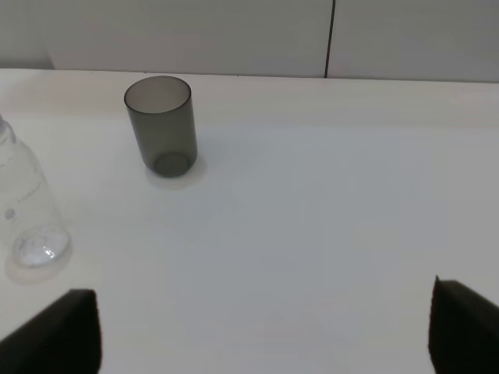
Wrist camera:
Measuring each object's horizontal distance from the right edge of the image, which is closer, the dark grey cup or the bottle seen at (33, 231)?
the dark grey cup
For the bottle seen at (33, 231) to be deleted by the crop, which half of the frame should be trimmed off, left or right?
left
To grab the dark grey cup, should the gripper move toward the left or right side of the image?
left
